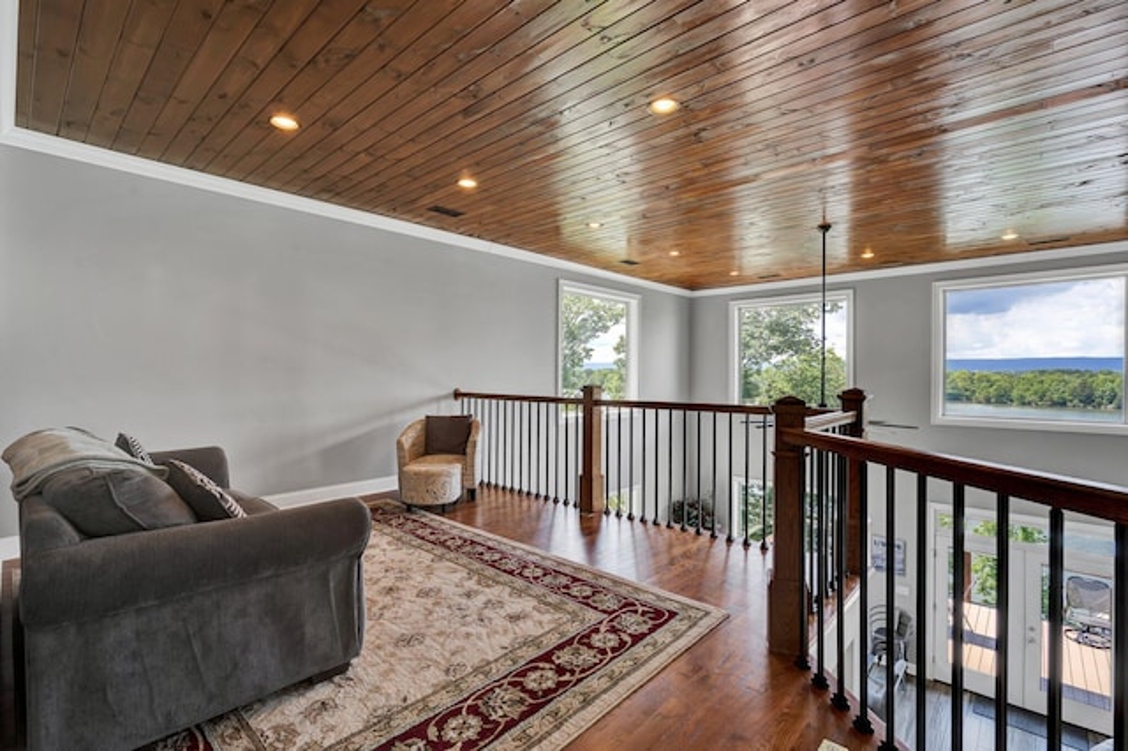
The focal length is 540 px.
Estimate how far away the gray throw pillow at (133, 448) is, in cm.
275.4
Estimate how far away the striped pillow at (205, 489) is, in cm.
201.0
